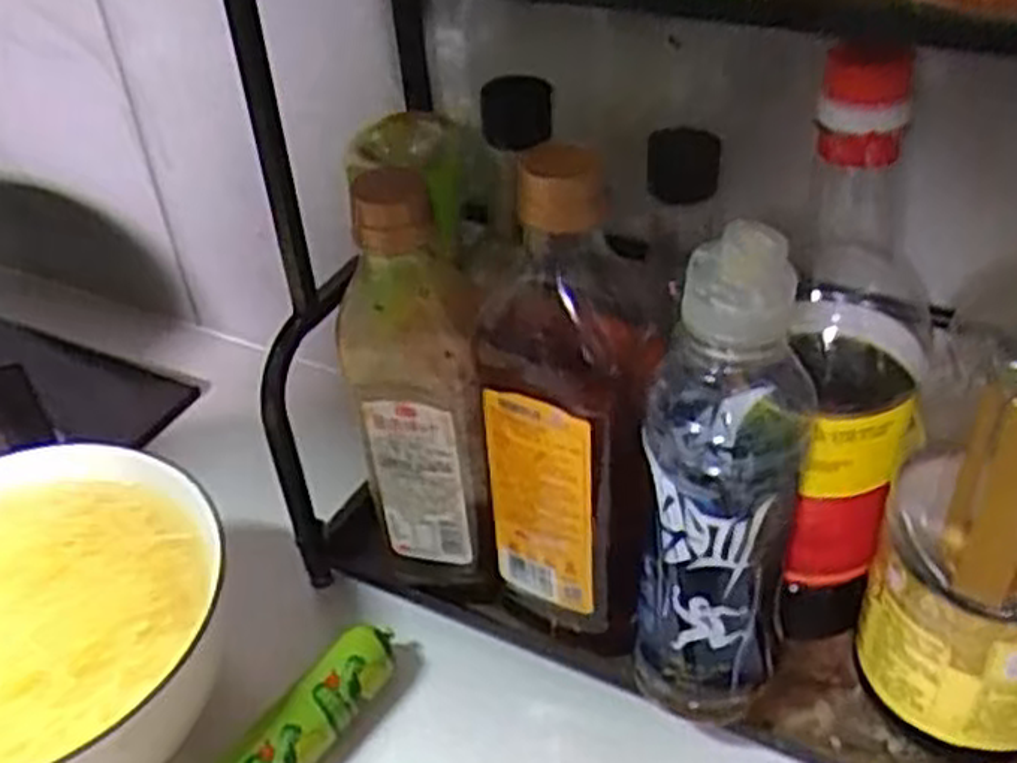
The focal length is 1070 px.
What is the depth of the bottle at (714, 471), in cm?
45.7
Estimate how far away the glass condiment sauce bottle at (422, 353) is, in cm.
51.3
